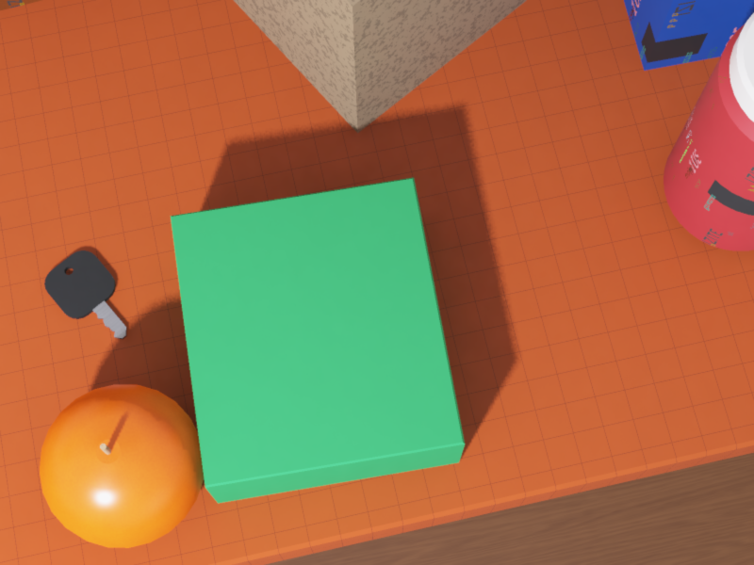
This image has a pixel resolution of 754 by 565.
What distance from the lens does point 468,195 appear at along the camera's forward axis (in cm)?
62.0

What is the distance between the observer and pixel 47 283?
1.982 ft

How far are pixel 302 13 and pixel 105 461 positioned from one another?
21.0 cm

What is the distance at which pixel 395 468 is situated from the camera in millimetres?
566

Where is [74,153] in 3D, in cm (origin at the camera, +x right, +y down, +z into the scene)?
(-14.3, -6.1, 62.7)

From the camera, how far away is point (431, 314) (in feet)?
1.821

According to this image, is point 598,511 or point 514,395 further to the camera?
point 598,511

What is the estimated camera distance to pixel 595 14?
0.649 metres

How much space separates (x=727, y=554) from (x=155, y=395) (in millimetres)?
927

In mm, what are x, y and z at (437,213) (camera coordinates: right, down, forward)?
(28, -32, 617)

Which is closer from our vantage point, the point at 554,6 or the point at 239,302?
the point at 239,302

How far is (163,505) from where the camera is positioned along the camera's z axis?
1.728 feet

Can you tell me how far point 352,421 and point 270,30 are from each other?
0.204m

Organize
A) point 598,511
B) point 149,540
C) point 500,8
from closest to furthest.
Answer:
point 149,540
point 500,8
point 598,511

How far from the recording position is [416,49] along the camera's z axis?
0.598 metres

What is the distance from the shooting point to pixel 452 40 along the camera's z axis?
0.622 metres

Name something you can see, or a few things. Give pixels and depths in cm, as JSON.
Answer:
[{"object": "box", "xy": [315, 341], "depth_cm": 55.2}]

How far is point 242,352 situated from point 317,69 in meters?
0.146
